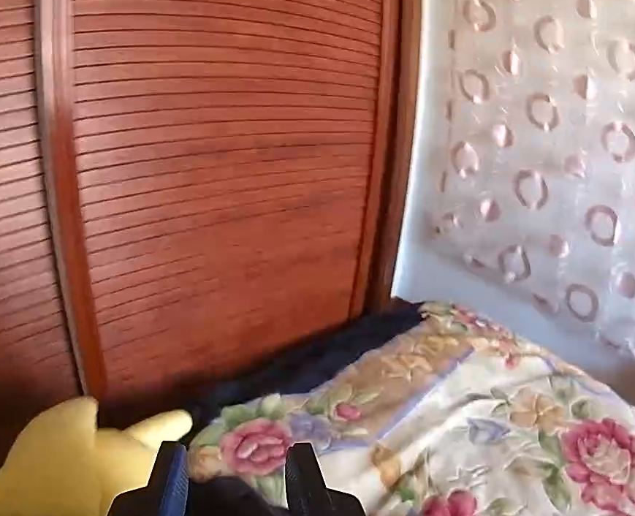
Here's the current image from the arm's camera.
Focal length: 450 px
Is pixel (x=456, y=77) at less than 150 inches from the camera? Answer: Yes.
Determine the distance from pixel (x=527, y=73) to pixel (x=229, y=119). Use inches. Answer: 49.7 inches.
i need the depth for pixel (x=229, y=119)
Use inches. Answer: 27.7 inches.
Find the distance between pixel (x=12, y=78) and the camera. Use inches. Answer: 17.4 inches.
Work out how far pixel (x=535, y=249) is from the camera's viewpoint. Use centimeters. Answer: 158.4 centimeters.
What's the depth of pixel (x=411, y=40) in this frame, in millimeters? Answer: 942 millimeters.
